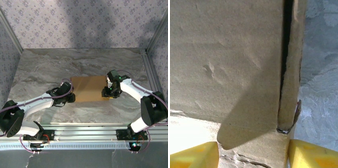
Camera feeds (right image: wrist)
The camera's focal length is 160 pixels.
Query: Say whether the arm needs to shift left or right to align with the paper box @ (202, 52).
Result: left
Query: Looking at the wrist feed, should the fingers be moved up or down to point at the paper box @ (202, 52)?
Result: up
Query: How much reach is still needed along the approach axis to get level with the paper box @ (202, 52) in cm? Leave out the unit.
Result: 0.6
